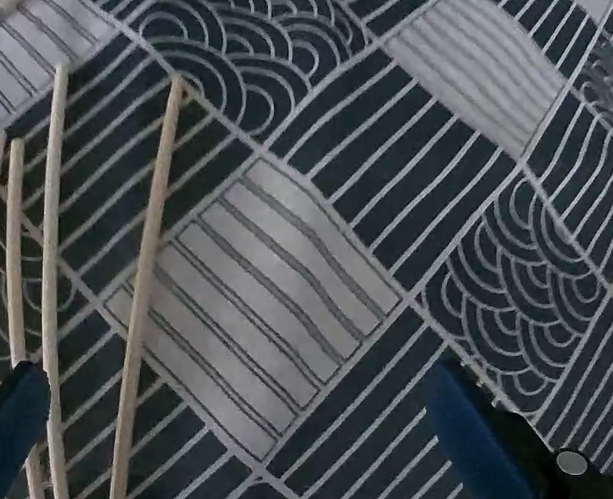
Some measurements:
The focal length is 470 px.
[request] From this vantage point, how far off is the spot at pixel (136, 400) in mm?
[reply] 134 millimetres.
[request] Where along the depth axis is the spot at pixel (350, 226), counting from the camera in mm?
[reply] 160 millimetres.
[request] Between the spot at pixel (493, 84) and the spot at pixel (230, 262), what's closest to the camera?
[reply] The spot at pixel (230, 262).
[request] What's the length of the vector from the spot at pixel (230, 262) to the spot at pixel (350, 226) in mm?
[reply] 43 millimetres.
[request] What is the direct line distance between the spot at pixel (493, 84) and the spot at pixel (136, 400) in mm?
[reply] 191 millimetres.
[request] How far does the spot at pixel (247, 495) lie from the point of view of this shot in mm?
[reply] 135 millimetres.
